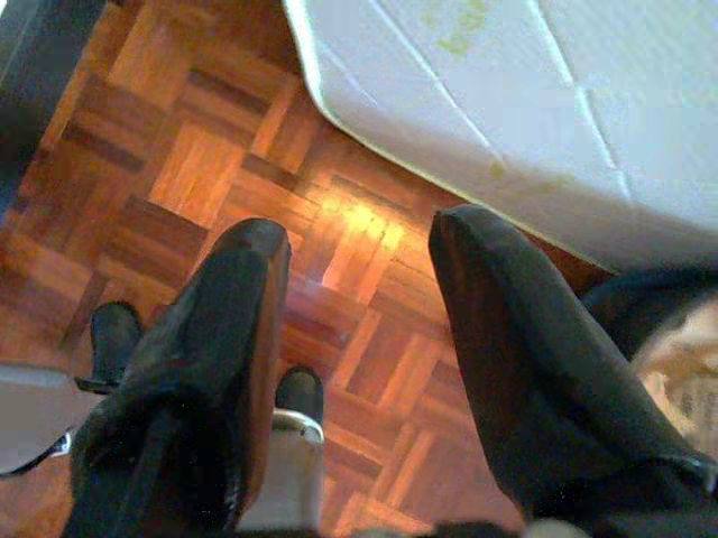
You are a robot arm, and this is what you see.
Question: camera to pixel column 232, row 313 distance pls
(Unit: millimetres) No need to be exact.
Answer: 63 mm

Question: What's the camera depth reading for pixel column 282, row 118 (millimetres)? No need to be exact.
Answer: 648 mm

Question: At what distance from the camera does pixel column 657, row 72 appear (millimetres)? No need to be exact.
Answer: 261 mm

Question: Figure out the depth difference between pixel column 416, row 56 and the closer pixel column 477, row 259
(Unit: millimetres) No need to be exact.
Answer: 295 mm

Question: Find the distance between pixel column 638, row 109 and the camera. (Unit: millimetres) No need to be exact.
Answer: 302 mm

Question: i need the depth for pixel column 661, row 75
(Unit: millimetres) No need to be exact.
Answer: 263 mm

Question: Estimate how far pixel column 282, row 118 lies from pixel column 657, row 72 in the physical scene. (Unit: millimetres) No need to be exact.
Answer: 489 mm

